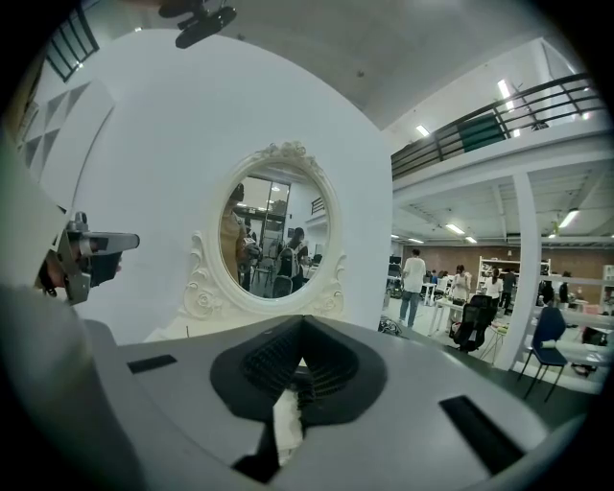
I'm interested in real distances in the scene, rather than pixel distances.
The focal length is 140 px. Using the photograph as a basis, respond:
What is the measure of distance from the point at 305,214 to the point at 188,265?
50.2 centimetres

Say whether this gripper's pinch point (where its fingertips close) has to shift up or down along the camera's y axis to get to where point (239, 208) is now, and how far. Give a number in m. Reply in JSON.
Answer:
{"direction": "up", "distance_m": 0.188}

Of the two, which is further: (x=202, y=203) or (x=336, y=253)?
(x=336, y=253)

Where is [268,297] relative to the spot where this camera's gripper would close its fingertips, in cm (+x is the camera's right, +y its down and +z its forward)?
(-15.1, 16.7, 45.2)

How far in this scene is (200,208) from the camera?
1.471 feet

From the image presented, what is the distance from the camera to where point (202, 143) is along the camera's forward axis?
43.8cm

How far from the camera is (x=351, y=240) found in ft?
2.178

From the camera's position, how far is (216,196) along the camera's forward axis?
461 millimetres

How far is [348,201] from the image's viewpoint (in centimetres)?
66.1

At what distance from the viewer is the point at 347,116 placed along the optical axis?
70.0 centimetres

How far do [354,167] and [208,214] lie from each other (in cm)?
70.5

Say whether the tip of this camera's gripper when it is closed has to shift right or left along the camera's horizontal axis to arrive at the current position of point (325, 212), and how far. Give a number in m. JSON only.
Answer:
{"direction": "right", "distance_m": 0.091}

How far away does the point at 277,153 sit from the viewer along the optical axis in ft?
1.704

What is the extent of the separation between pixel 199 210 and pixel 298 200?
396 millimetres

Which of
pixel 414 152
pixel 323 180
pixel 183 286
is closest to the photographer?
pixel 183 286

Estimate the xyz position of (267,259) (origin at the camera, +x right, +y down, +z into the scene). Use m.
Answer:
(-0.160, 0.063, 0.569)

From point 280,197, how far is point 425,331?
3.514 m

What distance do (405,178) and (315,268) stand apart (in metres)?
2.814

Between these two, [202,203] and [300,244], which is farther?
[300,244]

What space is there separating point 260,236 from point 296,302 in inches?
12.02

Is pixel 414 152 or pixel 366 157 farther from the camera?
pixel 414 152

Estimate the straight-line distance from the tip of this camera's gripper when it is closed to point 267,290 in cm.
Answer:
49.8

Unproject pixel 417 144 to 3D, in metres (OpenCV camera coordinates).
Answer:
(2.208, -1.986, 2.133)

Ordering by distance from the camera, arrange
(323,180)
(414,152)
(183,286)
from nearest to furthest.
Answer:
(183,286), (323,180), (414,152)

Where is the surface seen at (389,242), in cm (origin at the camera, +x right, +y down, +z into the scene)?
(49.7, -1.0, 80.1)

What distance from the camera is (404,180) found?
7.619ft

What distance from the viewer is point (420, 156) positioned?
2104 mm
